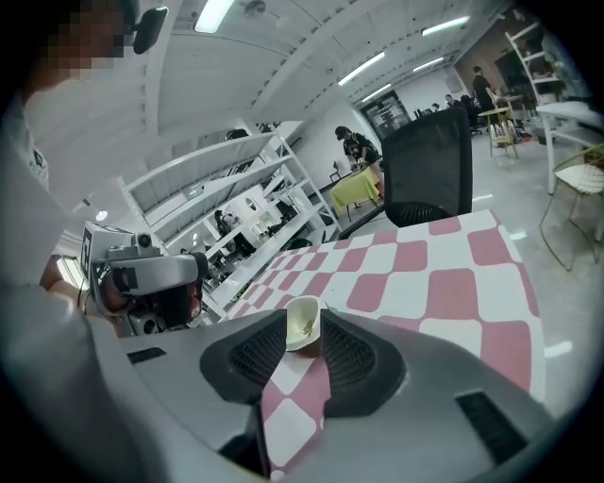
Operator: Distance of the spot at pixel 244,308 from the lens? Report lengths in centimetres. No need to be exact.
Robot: 48 cm
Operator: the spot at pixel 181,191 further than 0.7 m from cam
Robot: Yes
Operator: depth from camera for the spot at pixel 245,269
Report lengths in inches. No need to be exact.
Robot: 57 in
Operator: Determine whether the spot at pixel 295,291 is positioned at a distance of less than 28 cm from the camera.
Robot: No
